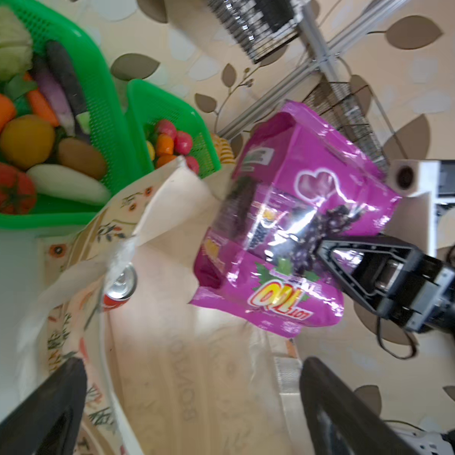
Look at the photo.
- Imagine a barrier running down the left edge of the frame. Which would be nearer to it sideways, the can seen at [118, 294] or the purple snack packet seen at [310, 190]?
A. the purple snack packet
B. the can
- B.
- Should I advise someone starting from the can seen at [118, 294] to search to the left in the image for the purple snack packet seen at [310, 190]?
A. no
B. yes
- A.
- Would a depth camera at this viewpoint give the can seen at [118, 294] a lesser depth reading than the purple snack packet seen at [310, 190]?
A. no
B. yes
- A.
